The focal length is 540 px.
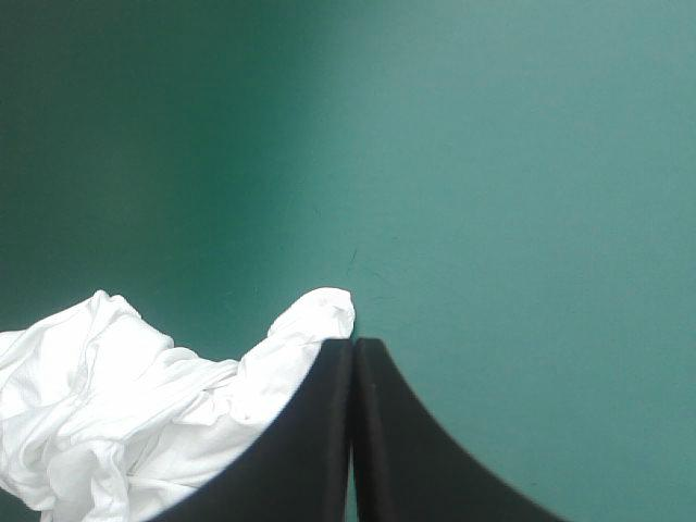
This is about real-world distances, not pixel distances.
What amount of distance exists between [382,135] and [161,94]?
23.1cm

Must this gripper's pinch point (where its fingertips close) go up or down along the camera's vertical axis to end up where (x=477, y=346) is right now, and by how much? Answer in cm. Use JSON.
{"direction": "down", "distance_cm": 5.5}

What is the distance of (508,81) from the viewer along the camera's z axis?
0.519 meters

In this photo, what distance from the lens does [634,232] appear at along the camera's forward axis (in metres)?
0.449

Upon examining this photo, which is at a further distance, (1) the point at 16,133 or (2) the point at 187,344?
(1) the point at 16,133

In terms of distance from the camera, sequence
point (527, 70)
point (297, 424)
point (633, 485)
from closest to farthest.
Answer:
point (297, 424) → point (633, 485) → point (527, 70)

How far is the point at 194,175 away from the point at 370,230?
177 mm

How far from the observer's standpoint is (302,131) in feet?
1.701

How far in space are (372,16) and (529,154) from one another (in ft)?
0.731

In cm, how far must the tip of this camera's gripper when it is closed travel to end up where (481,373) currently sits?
31.8

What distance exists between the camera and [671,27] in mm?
528

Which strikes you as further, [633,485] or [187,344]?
[187,344]

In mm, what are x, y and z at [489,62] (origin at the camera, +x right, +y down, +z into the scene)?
(140, -170, 530)

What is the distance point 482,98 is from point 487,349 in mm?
240

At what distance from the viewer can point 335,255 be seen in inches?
18.28

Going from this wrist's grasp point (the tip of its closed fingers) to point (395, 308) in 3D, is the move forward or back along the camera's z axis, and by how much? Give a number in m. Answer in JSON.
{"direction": "forward", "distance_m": 0.319}

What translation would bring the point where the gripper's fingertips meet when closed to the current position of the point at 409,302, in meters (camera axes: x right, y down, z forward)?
(0.050, 0.023, 0.320)

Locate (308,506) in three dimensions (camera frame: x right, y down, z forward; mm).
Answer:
(-4, 31, 61)

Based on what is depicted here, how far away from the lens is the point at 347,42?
556 mm

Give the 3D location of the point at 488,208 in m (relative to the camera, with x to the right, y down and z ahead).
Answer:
(0.124, -0.024, 0.470)

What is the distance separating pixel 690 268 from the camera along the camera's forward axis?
43.3cm

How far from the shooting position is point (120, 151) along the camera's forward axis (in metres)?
0.526

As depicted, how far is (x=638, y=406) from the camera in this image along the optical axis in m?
0.396

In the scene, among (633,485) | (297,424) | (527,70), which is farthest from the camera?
(527,70)

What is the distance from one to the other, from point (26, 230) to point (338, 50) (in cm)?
34.5

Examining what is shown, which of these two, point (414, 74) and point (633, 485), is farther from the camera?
point (414, 74)

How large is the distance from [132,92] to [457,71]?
0.329 m
